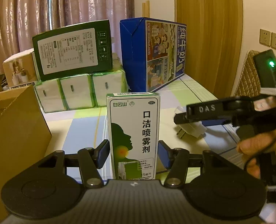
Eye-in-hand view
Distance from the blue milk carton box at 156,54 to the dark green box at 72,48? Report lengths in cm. 23.0
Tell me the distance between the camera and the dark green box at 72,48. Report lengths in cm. 26.9
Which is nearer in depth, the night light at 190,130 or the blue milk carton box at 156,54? night light
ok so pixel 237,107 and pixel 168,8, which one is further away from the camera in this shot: pixel 168,8
